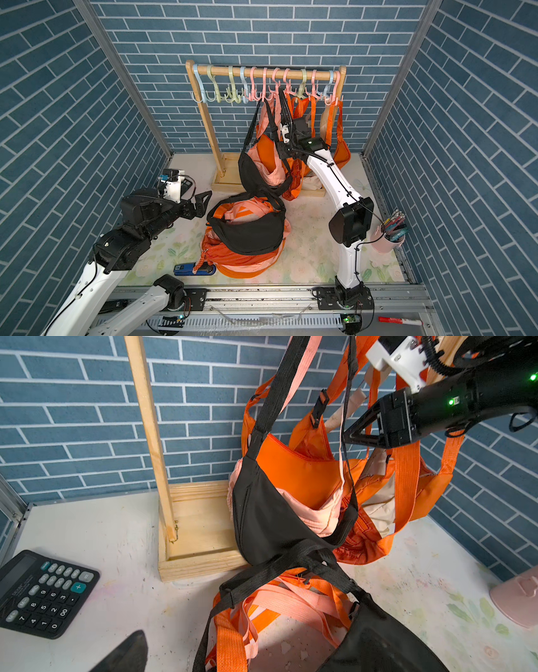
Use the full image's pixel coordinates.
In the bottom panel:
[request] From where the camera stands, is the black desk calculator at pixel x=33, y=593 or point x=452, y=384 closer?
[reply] point x=452, y=384
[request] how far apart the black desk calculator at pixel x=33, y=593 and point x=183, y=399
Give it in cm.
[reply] 46.5 centimetres
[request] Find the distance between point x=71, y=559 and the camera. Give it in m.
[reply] 0.411 metres
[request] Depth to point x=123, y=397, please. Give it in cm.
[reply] 44.9 centimetres
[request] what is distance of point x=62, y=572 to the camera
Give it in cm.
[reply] 37.4 centimetres
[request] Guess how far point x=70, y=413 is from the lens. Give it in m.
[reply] 0.429 metres
